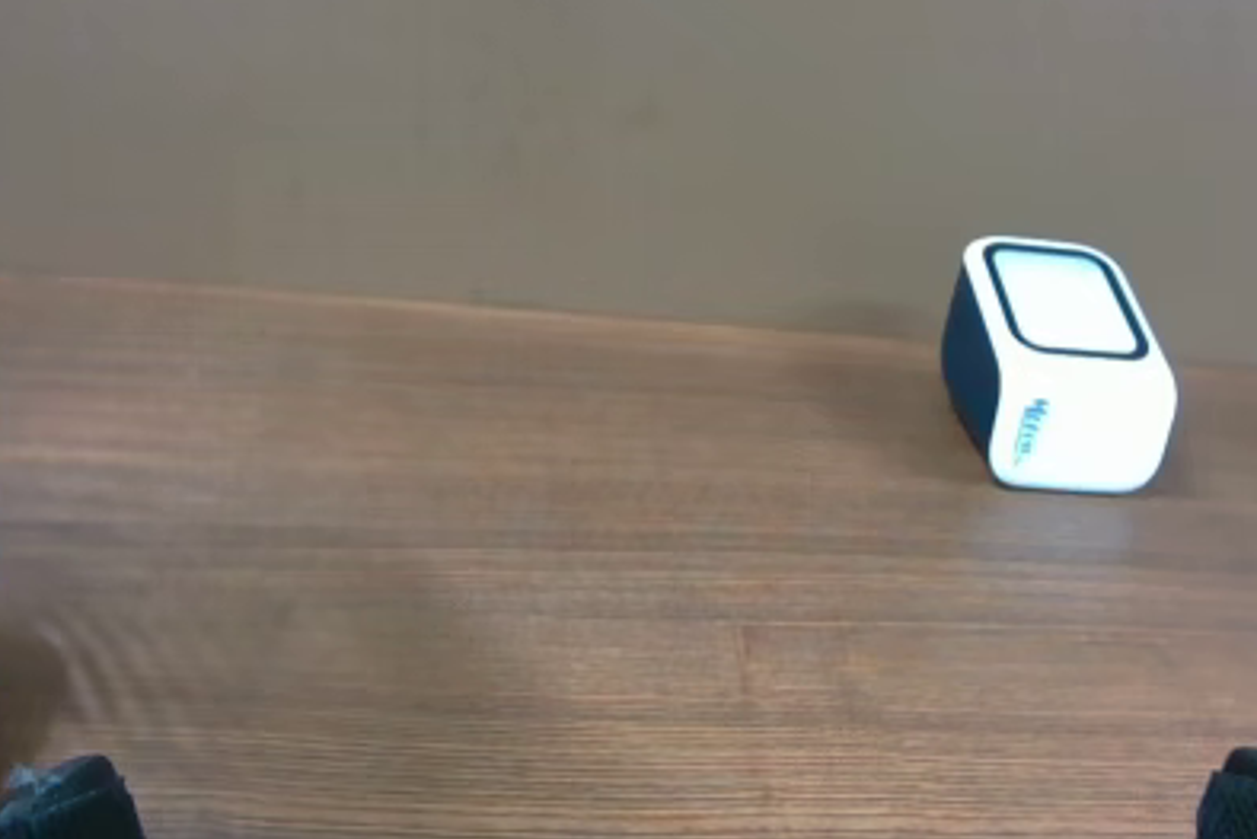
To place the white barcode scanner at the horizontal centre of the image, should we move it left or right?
Left
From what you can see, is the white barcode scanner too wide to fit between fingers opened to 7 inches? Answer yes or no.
No
